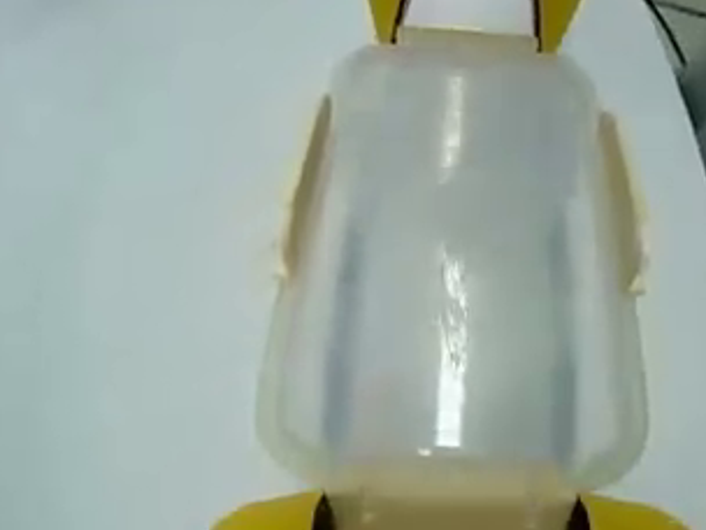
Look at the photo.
(1) Depth of pixel x=672, y=333 from the viewer, in centimetres? Reply in plain English.
Solution: Its depth is about 20.5 centimetres.
(2) Pixel x=542, y=112 is how far from the camera, in centimetres? Reply in plain English.
Solution: 19.5 centimetres or so.
(3) Let me know the depth of pixel x=354, y=349. Use centimetres. Reply in plain English.
Solution: 17.4 centimetres or so.
(4) Find the depth of pixel x=484, y=84. Use centimetres. Reply in plain English.
Solution: Approximately 20.0 centimetres.
(5) So how far away from us is pixel x=107, y=254 in this picture, in centimetres? Reply in plain English.
Solution: About 27.2 centimetres from the camera.
(6) Please estimate how far pixel x=354, y=349 lies from pixel x=402, y=296. Use centimetres. Reply in plain English.
Solution: Straight line: 2.6 centimetres.
